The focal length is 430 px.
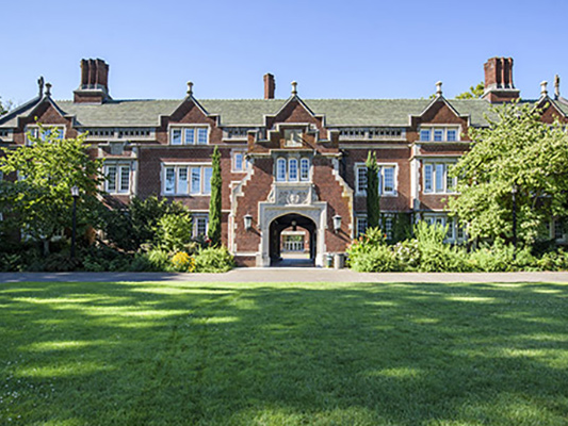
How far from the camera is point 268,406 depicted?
12.5 ft

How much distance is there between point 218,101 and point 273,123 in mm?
7062

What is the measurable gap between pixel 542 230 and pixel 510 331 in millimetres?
19699

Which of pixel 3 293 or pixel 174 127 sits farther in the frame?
pixel 174 127

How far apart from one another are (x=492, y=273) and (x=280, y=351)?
56.7ft

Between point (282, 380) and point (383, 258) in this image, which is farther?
point (383, 258)

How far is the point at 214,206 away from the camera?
2536 cm

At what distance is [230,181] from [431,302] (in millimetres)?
21507

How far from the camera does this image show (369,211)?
86.7 ft

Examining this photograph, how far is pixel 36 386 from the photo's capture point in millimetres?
4305

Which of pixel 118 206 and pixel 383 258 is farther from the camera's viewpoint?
pixel 118 206

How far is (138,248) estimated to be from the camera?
24.1m

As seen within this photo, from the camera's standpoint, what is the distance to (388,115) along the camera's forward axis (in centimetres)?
3129

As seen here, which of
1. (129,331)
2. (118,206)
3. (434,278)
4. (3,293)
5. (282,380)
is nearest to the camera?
(282,380)

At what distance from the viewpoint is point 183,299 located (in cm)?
971

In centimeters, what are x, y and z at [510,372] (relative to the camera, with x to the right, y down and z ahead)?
(248, 174, 458)

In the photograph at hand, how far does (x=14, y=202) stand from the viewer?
22.1 metres

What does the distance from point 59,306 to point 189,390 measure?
18.6 ft

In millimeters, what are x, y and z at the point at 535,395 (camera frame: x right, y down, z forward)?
(2369, 1721, 3954)

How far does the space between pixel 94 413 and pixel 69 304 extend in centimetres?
592

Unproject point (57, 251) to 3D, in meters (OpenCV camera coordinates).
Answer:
(-12.74, 2.18, 24.16)

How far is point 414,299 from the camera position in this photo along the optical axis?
9556mm

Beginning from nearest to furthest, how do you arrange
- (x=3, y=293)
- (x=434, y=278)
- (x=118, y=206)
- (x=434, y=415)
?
(x=434, y=415) < (x=3, y=293) < (x=434, y=278) < (x=118, y=206)
